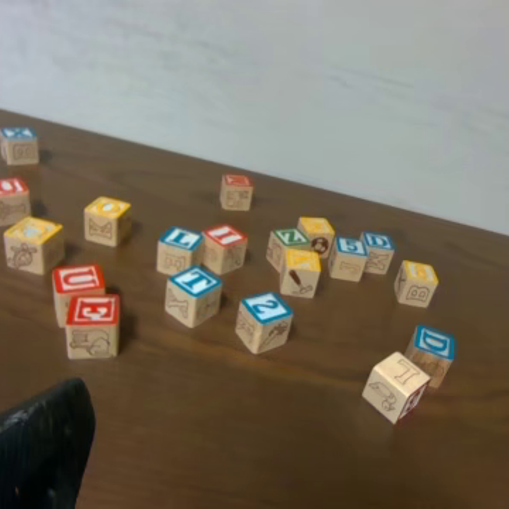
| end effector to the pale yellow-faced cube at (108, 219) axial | 0.30m |
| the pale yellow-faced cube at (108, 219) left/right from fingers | Left: 0.18m |
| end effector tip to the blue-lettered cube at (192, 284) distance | 0.26m |
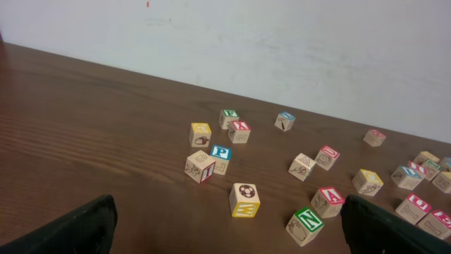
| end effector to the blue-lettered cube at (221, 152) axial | 0.22m |
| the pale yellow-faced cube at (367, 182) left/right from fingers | Right: 0.23m |
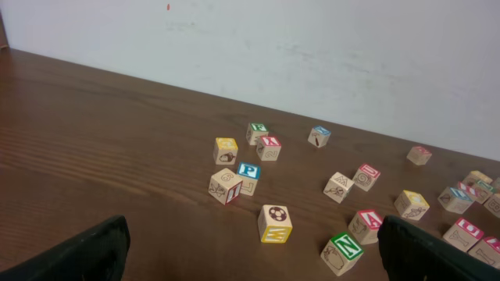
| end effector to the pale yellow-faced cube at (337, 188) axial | 0.23m |
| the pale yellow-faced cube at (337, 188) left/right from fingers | Right: 0.13m |
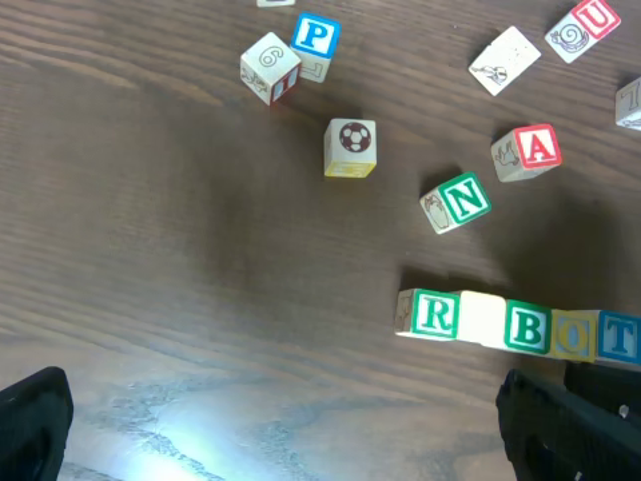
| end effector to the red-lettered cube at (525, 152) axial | 0.22m |
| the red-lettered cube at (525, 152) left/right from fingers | Right: 0.17m |
